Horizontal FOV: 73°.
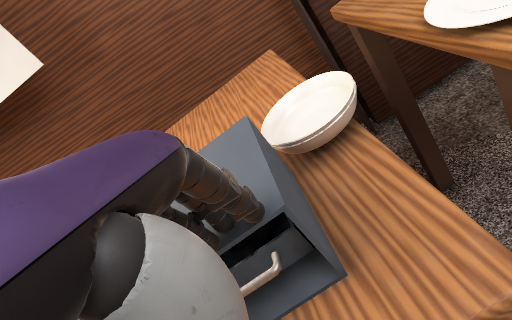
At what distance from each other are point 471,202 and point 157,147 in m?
1.273

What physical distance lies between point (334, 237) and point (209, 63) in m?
1.272

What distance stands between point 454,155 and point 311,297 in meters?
1.183

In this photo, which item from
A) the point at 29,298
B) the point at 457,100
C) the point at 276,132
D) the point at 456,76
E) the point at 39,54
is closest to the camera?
the point at 29,298

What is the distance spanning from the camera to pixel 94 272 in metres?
0.111

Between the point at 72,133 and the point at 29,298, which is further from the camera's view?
the point at 72,133

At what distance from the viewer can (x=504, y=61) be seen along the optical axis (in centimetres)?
44.6

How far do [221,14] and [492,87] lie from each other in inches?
47.43

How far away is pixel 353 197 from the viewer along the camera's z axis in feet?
1.621

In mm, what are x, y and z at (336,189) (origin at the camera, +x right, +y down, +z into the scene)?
(123, 45, 527)

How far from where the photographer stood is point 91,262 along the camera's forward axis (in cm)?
10.8

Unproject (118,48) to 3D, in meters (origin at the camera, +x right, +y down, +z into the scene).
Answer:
(-0.589, -0.478, 1.473)

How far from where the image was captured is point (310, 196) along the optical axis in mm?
552

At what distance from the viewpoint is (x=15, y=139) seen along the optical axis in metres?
1.573

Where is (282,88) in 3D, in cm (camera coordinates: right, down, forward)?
(7.2, -19.4, 93.0)

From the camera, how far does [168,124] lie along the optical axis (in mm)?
1667

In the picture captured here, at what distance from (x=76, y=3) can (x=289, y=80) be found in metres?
1.001

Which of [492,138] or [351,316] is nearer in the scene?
[351,316]

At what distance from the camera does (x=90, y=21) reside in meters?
1.408

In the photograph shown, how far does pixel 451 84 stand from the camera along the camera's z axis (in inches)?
64.65

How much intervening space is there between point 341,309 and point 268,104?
0.616 metres

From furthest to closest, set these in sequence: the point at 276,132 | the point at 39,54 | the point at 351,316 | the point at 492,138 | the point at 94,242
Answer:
the point at 39,54 > the point at 492,138 > the point at 276,132 > the point at 351,316 > the point at 94,242
